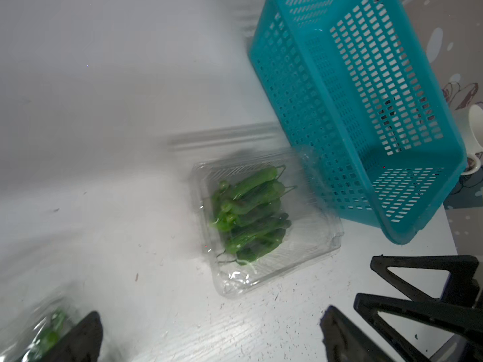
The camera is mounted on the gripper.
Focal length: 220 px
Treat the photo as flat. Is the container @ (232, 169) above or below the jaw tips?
Above.
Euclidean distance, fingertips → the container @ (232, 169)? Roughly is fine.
23 cm.
